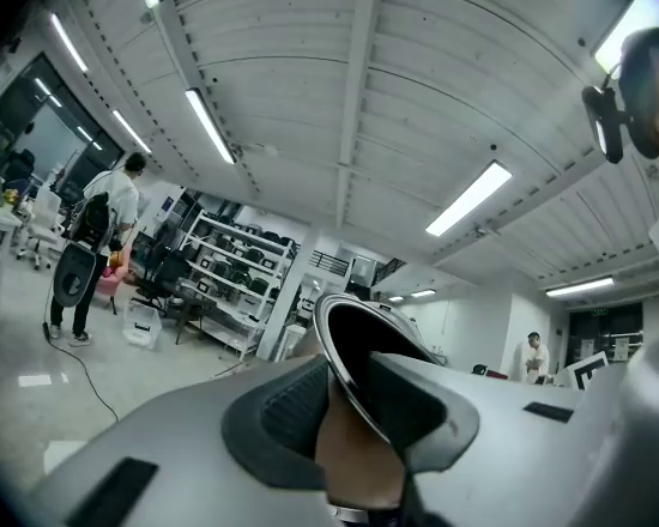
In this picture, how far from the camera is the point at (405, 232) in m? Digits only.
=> 3.00
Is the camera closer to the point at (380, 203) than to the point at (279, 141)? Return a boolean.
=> False
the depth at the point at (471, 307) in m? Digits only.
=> 3.12
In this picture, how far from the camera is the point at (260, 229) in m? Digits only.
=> 3.20
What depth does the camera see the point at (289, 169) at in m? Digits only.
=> 2.60
